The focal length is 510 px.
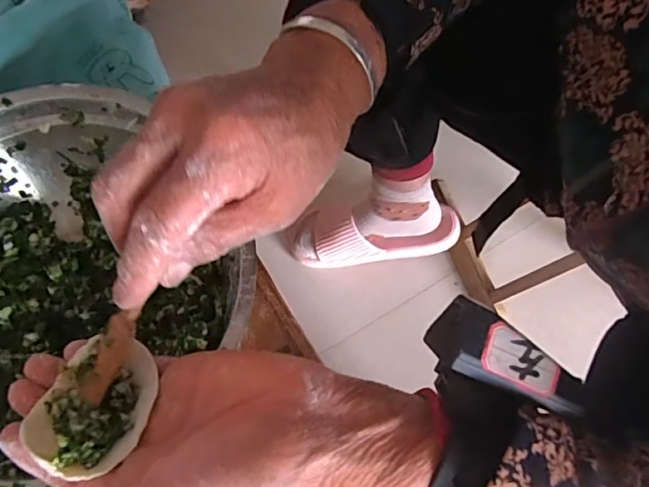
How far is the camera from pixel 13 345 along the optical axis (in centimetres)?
32.0

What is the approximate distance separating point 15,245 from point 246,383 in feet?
0.776

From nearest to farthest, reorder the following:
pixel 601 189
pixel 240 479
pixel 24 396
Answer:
pixel 240 479, pixel 24 396, pixel 601 189

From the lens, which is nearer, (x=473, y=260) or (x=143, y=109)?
(x=143, y=109)

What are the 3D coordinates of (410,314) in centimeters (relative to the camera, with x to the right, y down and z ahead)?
(13.4, 11.4, 80.2)

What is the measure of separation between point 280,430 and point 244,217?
9.0cm

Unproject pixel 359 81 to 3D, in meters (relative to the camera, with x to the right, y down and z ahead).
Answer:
(0.017, -0.079, 0.260)

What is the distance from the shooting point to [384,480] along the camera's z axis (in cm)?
18.8

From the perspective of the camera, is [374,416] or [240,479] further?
[374,416]

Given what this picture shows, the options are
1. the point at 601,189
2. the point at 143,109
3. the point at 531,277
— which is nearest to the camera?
the point at 601,189

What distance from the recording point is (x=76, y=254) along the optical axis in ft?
1.155

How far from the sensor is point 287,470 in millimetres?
177

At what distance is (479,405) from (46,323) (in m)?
0.271

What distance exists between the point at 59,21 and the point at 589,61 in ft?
1.172

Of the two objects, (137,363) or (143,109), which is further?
(143,109)

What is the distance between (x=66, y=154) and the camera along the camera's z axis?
14.17 inches

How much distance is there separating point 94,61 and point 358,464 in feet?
1.180

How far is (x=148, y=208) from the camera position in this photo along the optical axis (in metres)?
0.196

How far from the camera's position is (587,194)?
30.4 centimetres

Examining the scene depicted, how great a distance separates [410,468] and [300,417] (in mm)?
46

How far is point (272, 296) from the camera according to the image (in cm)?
35.6

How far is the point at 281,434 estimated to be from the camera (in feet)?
0.607

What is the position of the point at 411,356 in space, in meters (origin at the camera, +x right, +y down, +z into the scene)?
(0.137, 0.180, 0.800)
